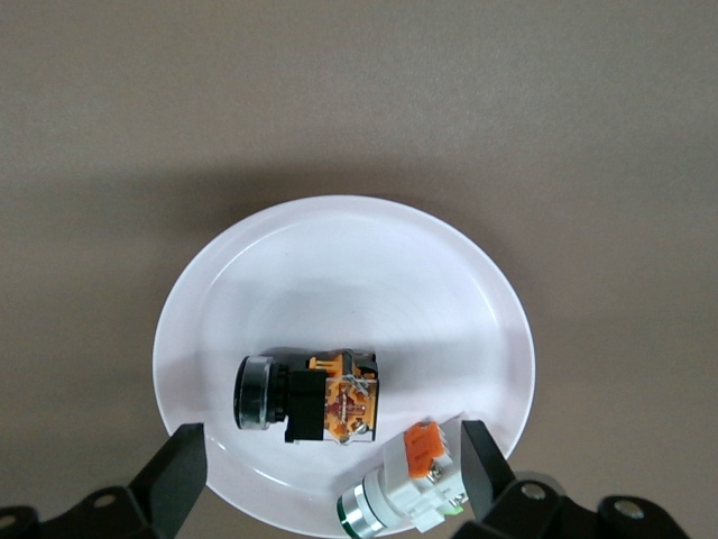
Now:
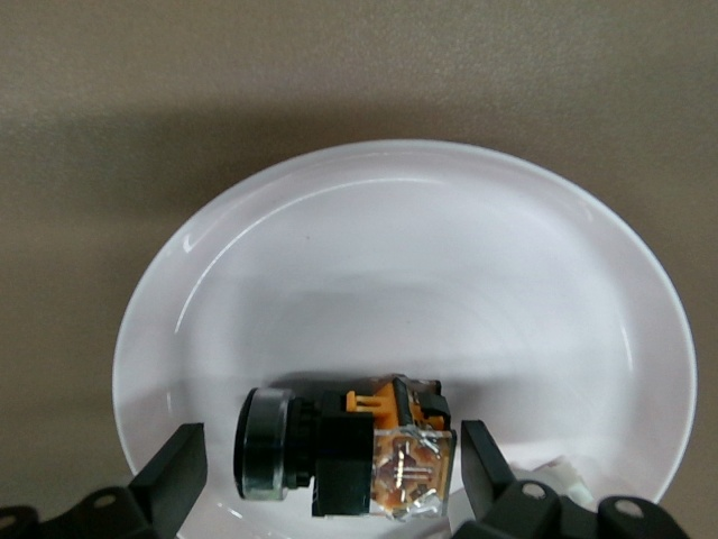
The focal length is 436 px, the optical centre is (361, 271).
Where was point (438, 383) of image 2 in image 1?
[374, 355]
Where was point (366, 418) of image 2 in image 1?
[321, 372]
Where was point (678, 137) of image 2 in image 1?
[519, 195]
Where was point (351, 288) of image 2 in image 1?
[315, 288]
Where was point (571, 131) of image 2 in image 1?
[453, 190]
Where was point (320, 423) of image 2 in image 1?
[292, 377]
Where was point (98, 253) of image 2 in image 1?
[144, 262]
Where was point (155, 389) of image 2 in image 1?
[179, 356]
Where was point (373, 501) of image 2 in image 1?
[326, 430]
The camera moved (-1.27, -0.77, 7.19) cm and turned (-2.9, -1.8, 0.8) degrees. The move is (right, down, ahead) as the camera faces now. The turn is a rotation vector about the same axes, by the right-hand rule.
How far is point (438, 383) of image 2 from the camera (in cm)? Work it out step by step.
Match in image 1: (374, 355)
Lens distortion: small
With the camera's turn undone = (374, 355) rotated by (2.9, 1.8, -0.8) degrees = (389, 332)
Disparity in y = 332 − 383 = -51 px
Pixels from centre = 332 − 271 = 61 px
Depth = (focal length × move down − pixels from centre × move ahead) ÷ disparity = (436 × (-0.77) − 61 × 7.19) ÷ (-51) = (-335.72 − 438.59) ÷ (-51) = -774.31 ÷ (-51) = 15.2 cm
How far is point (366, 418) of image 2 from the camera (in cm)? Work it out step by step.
Match in image 1: (321, 372)
Lens distortion: small
With the camera's turn undone = (321, 372) rotated by (2.9, 1.8, -0.8) degrees = (336, 349)
Disparity in y = 349 − 418 = -69 px
Pixels from centre = 349 − 271 = 78 px
Depth = (focal length × move down − pixels from centre × move ahead) ÷ disparity = (436 × (-0.77) − 78 × 7.19) ÷ (-69) = (-335.72 − 560.82) ÷ (-69) = -896.54 ÷ (-69) = 13.0 cm
